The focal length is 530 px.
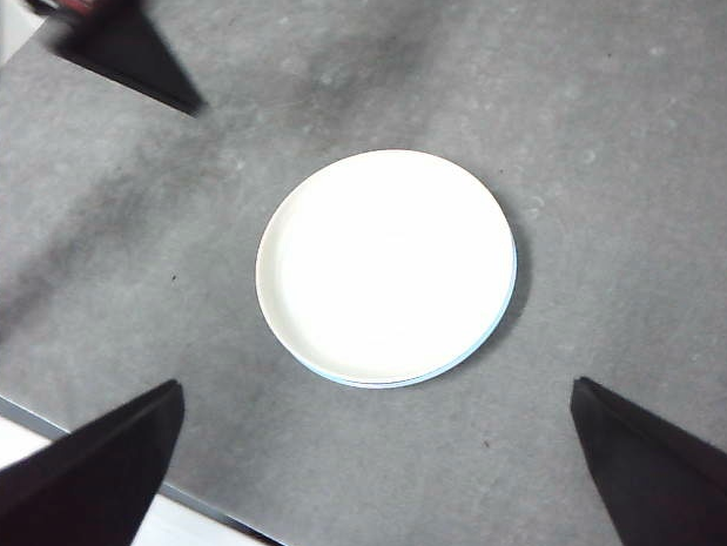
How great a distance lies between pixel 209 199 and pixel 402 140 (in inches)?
7.83

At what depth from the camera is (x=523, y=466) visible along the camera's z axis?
345 mm

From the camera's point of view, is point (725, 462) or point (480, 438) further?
point (480, 438)

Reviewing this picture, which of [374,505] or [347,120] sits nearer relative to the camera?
[374,505]

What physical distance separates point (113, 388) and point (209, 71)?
1.259 feet

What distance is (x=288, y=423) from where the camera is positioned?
401 mm

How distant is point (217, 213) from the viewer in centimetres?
51.9

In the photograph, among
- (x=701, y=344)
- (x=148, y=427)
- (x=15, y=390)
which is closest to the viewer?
(x=148, y=427)

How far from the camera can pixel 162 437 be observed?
114 millimetres

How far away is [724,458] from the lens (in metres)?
0.083

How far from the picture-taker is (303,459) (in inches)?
15.16

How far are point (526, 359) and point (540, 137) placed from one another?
0.208 m

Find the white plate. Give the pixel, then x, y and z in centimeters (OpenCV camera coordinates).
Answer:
(388, 267), at (2.1, -0.5, 44.0)

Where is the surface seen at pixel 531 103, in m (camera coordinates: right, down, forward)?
(0.156, -0.158, 0.489)

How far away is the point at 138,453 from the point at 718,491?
9.9cm

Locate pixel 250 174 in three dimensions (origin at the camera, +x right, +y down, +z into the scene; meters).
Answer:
(-0.113, -0.099, 0.534)

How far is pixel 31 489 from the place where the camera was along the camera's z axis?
7.9 cm

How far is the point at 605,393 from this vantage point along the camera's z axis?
0.358 feet
